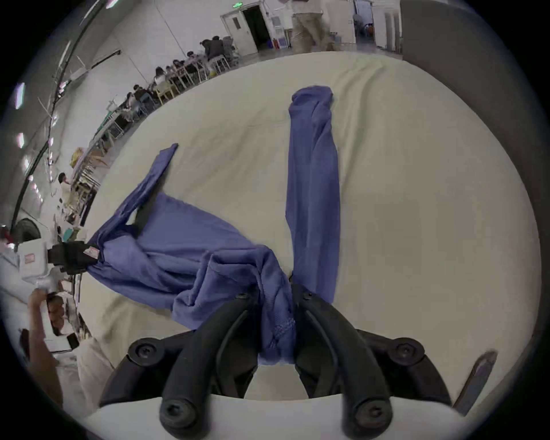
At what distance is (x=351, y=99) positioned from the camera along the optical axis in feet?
0.867

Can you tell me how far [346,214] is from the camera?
175mm

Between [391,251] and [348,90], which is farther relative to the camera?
[348,90]

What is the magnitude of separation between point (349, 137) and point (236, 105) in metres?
0.325

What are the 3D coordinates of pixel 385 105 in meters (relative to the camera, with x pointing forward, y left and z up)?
(0.237, -0.235, 0.244)

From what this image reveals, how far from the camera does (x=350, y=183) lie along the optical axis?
0.187 metres

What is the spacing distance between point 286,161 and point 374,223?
5.78 inches

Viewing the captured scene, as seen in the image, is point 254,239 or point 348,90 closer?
point 254,239

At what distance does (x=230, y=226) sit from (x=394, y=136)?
0.979 feet

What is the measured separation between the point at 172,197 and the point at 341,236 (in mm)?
278

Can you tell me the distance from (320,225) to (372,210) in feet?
0.217

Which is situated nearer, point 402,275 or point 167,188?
point 402,275

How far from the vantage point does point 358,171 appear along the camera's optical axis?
191 mm

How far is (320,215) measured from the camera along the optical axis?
0.587ft

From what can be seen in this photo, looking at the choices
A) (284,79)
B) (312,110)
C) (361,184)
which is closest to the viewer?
(361,184)

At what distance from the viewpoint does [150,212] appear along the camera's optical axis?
26.2 cm

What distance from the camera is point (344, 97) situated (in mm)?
273

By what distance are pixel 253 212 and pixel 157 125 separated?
2.680ft

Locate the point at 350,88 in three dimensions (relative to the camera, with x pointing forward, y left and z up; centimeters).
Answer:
(29.0, -18.9, 33.2)

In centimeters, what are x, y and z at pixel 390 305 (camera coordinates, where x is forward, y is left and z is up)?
(12.3, -11.7, -8.6)

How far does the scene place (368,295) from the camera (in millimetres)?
134

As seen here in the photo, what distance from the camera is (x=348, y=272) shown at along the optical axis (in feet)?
0.494

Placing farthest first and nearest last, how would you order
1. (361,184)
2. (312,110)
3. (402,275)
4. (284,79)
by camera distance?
(284,79) > (312,110) > (361,184) > (402,275)
